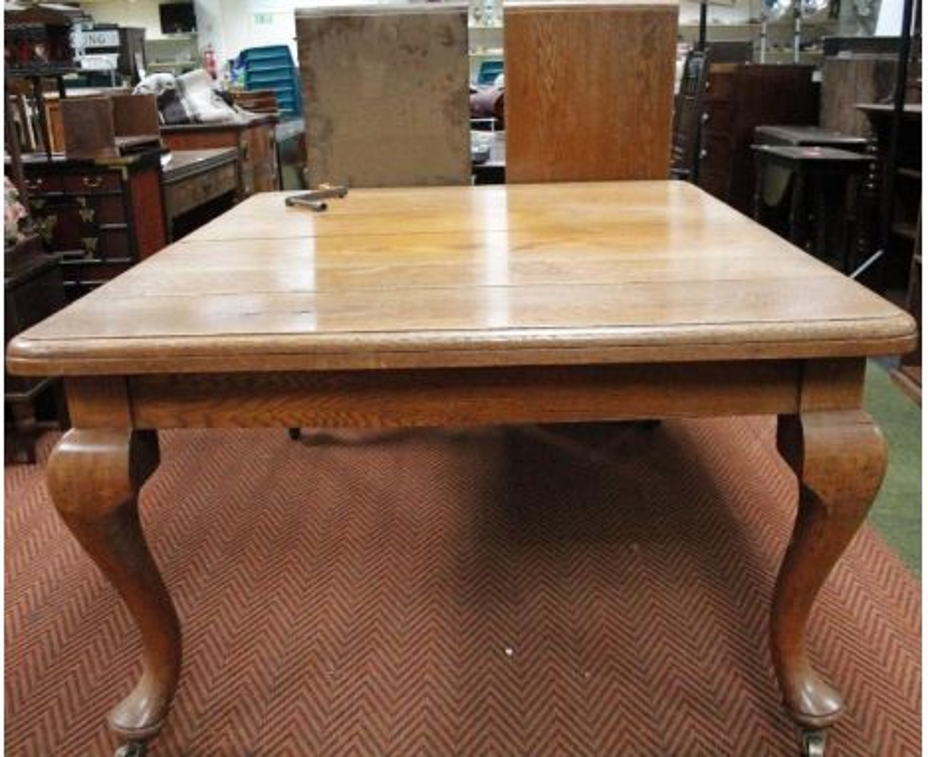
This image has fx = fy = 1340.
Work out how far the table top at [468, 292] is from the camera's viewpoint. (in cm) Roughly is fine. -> Approximately 201 centimeters
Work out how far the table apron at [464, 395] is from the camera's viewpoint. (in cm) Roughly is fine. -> Approximately 193 centimeters
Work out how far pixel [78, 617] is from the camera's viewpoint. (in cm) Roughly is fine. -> Approximately 240 centimeters
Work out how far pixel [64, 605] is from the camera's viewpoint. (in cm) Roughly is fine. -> Approximately 243 centimeters
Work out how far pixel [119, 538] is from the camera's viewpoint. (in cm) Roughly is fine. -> Approximately 200 centimeters
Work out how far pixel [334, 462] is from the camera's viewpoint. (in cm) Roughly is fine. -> Approximately 291 centimeters
